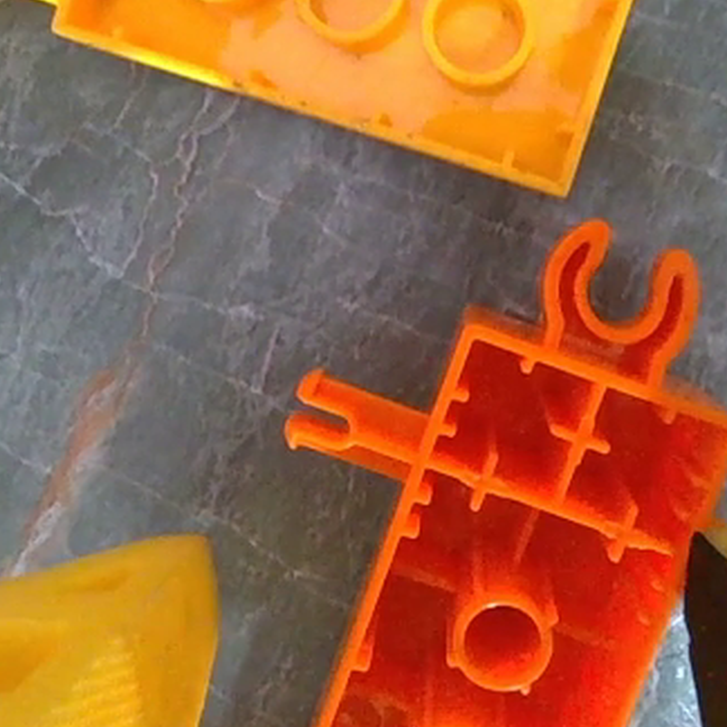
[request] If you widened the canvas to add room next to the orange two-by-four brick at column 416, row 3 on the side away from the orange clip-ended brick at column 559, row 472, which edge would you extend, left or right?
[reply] Left.
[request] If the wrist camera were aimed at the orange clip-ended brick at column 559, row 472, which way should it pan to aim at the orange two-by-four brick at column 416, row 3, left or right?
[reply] Left.
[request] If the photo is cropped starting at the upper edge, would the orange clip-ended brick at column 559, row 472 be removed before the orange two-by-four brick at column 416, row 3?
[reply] No.
